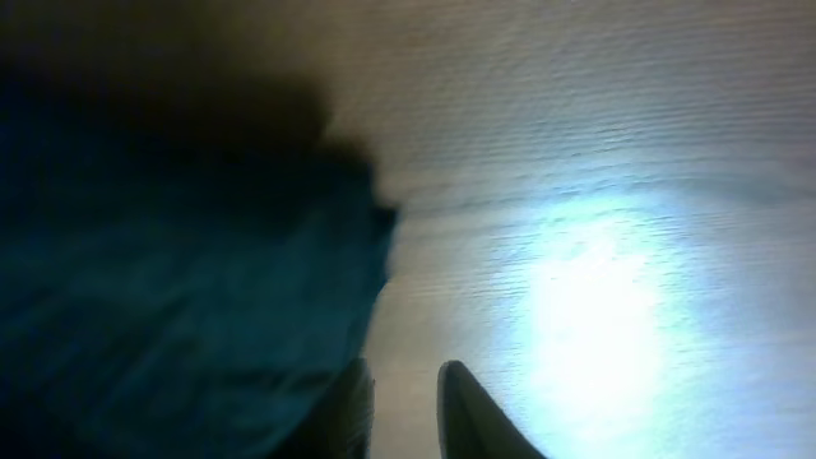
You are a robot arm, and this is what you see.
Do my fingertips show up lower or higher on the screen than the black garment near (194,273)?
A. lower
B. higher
A
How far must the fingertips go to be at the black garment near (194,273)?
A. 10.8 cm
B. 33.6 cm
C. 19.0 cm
A
